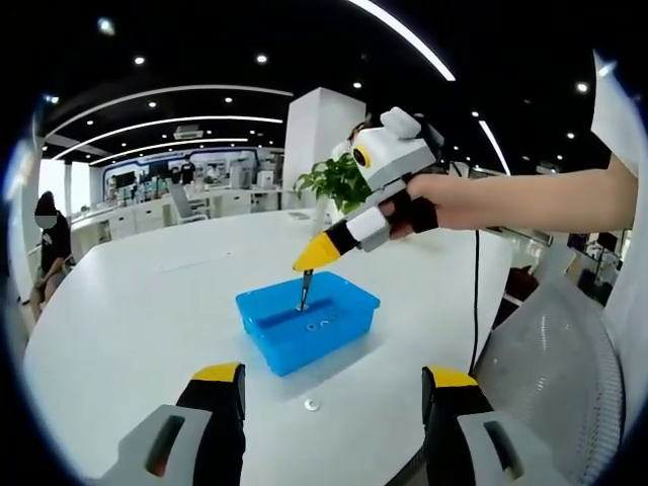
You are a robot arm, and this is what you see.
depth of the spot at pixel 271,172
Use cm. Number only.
317.6
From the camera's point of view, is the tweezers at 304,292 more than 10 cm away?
Yes
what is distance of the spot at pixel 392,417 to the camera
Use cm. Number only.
17.5
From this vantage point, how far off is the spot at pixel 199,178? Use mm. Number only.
4070
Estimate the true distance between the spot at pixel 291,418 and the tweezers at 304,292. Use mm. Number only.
137
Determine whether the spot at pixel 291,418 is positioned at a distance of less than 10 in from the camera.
Yes
